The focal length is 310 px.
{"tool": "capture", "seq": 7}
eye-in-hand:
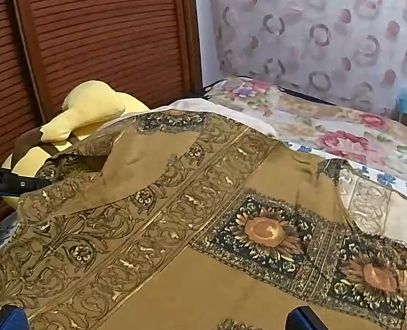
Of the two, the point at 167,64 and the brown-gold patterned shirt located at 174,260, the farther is the point at 167,64.
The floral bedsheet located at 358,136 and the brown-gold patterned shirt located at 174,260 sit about 107.0 centimeters from each other.
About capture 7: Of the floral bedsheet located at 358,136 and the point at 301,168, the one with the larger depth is the floral bedsheet located at 358,136.
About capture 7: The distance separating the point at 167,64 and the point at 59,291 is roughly 119.3 centimeters.
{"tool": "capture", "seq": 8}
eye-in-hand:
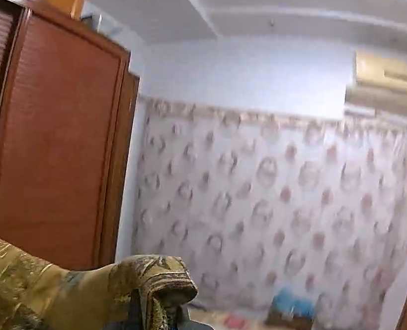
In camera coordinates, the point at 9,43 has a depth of 94.9 centimeters.
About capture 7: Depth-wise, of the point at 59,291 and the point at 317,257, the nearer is the point at 59,291.
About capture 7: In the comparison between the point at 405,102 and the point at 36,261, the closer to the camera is the point at 36,261.
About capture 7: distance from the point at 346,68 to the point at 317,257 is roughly 192.4 centimeters
